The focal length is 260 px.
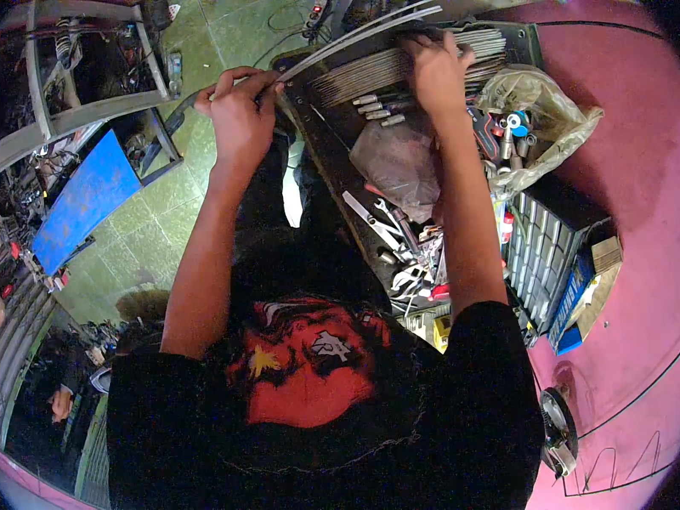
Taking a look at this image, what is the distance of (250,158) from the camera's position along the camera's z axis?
0.273 m

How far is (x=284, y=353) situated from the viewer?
0.886ft

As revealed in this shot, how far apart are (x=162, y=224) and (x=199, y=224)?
4.355ft

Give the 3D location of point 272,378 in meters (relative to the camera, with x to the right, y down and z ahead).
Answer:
(-0.063, 0.118, 0.226)

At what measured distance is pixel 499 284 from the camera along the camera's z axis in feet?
0.949

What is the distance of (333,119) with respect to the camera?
381 millimetres

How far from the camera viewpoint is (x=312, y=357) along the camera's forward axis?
0.802 feet

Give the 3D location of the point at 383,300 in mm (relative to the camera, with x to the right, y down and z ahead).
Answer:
(76, 79, 450)

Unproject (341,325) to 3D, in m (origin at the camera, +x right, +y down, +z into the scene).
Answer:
(0.003, 0.080, 0.293)

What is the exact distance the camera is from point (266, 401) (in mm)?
200

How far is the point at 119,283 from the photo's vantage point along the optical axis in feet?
5.125

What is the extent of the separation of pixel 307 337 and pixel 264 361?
53mm

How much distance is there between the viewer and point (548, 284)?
0.394 meters

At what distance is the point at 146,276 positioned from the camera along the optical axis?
146.1 cm
